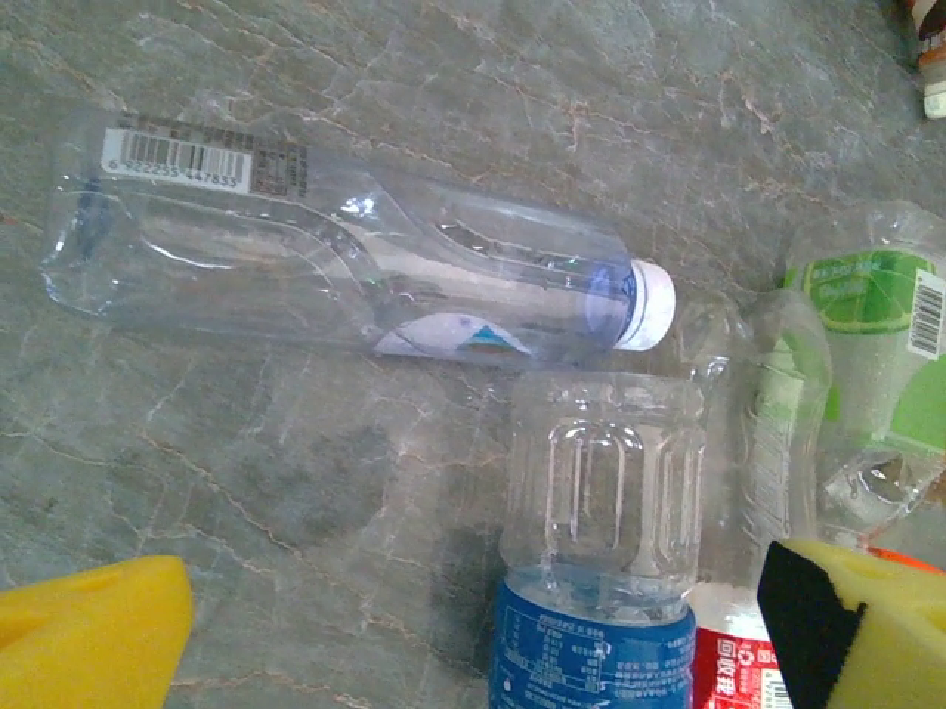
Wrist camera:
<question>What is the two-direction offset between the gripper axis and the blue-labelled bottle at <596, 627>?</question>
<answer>Just 3.5 centimeters right and 6.9 centimeters down.</answer>
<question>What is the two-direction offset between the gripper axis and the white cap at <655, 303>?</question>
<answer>Just 6.1 centimeters right and 0.2 centimeters up.</answer>
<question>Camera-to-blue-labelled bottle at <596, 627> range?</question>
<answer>16.4 centimeters from the camera.</answer>
